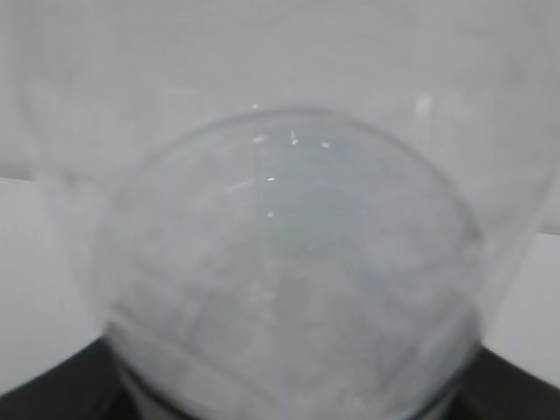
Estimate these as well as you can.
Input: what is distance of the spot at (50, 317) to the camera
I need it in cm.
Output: 25.5
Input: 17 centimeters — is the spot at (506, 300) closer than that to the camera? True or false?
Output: false
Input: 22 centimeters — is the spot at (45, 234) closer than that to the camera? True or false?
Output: false
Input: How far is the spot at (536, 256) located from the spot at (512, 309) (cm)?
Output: 6.5
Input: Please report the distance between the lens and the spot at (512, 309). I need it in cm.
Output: 27.4
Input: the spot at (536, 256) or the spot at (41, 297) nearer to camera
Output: spot at (41, 297)
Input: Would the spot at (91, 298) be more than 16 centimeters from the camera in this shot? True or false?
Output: true
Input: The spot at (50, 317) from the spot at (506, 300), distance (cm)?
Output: 28.3
